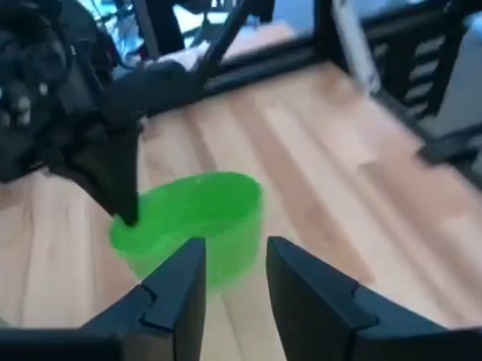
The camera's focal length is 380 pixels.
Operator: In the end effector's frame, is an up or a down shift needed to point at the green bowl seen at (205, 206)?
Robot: Down
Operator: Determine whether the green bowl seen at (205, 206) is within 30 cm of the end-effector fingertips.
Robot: Yes
